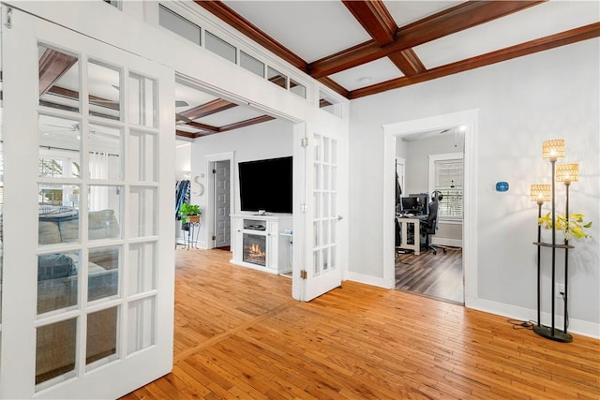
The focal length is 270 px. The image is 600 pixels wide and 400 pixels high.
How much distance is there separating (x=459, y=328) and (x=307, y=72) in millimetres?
3093

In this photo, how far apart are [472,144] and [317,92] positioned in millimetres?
1876

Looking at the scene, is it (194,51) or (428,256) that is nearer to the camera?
(194,51)

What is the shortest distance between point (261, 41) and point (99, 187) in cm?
189

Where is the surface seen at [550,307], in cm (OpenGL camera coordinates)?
(240, -103, -261)

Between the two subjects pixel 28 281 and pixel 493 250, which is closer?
pixel 28 281

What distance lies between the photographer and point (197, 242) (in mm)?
6539

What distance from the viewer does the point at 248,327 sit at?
8.36ft

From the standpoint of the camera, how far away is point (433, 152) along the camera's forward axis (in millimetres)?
6887

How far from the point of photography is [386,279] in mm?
3609

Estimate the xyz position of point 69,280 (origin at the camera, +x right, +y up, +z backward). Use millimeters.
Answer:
(-1249, -437, -1478)

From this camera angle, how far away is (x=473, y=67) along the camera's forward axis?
300cm

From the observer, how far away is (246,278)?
4.08m

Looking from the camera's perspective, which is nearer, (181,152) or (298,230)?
(298,230)

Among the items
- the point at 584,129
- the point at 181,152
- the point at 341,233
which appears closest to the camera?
the point at 584,129

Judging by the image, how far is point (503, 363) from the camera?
6.57 feet

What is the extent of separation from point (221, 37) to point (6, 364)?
8.06 feet

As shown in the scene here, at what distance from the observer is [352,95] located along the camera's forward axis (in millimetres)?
3854

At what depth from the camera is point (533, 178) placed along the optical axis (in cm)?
270

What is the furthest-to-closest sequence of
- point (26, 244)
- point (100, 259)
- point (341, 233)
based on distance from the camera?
1. point (341, 233)
2. point (100, 259)
3. point (26, 244)

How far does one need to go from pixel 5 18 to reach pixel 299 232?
2.67 meters

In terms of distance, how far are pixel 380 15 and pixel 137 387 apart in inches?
124

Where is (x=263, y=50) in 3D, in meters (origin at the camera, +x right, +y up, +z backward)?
(-0.35, 1.44, -2.62)
